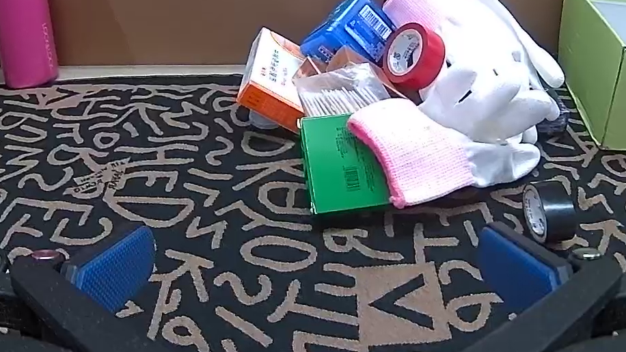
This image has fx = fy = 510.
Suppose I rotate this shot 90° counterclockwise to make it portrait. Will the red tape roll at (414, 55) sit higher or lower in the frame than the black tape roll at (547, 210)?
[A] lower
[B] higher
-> A
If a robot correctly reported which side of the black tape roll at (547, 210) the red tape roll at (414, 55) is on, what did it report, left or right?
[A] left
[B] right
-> A
